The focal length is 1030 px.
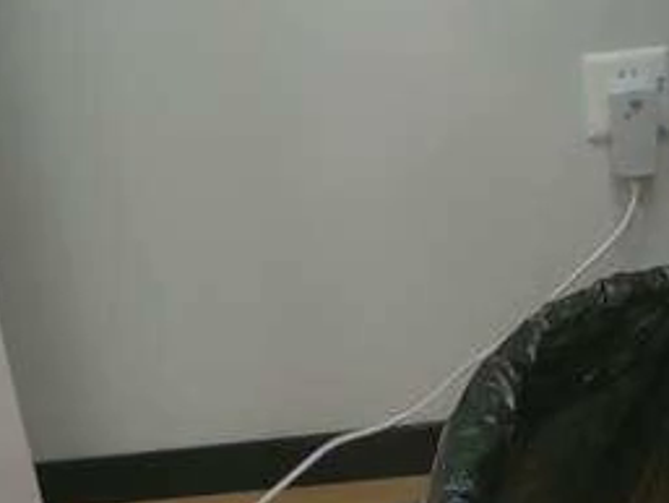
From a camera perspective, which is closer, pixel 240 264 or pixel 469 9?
pixel 469 9

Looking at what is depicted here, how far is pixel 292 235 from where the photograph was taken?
108.5 centimetres

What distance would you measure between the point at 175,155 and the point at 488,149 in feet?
1.053

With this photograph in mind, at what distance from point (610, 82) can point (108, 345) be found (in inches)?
23.60

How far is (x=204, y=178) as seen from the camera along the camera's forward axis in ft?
3.530

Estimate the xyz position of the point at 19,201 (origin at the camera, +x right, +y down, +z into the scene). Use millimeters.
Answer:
(-329, -50, 1095)

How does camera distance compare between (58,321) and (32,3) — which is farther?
(58,321)

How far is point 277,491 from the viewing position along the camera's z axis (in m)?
1.128

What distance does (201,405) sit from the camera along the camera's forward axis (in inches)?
45.02

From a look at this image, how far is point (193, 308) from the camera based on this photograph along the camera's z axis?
1.115 meters

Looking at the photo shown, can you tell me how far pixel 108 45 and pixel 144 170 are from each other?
0.425 ft

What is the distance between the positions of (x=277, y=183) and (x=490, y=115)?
230mm

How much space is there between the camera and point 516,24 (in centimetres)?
101.4

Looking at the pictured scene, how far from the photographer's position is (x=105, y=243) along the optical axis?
110.1 centimetres

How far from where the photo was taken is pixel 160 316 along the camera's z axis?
111.9cm

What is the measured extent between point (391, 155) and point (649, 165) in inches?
10.16

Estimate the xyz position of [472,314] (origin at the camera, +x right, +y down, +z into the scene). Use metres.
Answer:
(0.149, 0.068, 1.094)

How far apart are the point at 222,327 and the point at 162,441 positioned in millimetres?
156

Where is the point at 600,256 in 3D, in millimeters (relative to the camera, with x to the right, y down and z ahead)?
(279, 7, 1063)

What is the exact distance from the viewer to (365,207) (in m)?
1.072
